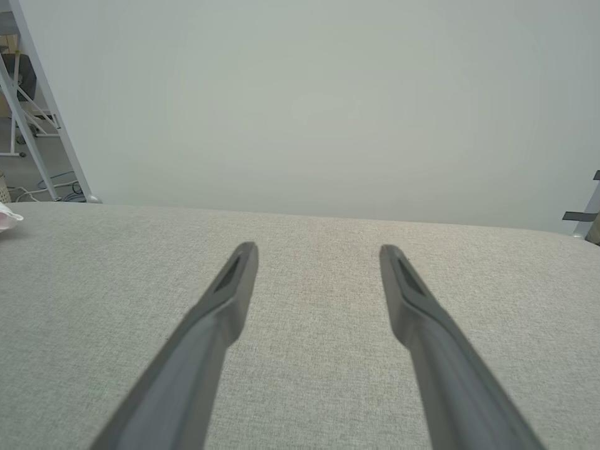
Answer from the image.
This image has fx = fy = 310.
I need the actual distance from the point at (x=25, y=429) to the point at (x=94, y=111), not the on-screen one. Reply in plain English. Answer: Just about 26.9 inches.
Please report the distance between the lens and the point at (x=240, y=404). Reply in plain English. Answer: 8.6 inches or so.
the camera and the point at (x=333, y=33) more than 50 inches apart? Yes or no? Answer: no
Please tell me the depth of the point at (x=557, y=47) as seen from the camera. Reply in plain English. Answer: 18.5 inches or so.
What depth does the camera see the point at (x=25, y=429) at? Reply in plain English. Answer: Estimated at 8.2 inches.
Compute the depth of the point at (x=112, y=270) in camera coordinates. Reply in plain English. Answer: Looks like 13.6 inches.
